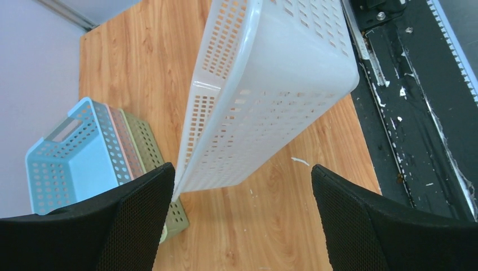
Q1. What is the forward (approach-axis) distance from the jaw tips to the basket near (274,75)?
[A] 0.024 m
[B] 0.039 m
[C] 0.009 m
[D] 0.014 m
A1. [B] 0.039 m

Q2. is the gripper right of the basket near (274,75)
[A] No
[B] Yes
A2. [A] No

